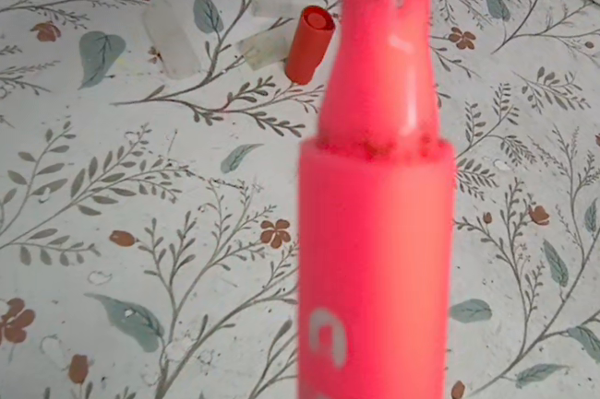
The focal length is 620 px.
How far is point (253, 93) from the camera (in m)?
0.310
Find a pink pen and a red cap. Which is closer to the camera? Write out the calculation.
Pink pen: at (378, 159), depth ≈ 5.5 cm
Red cap: at (311, 41), depth ≈ 30.1 cm
Depths: 5.5 < 30.1
Answer: pink pen
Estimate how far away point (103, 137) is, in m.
0.270
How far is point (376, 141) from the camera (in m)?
0.055
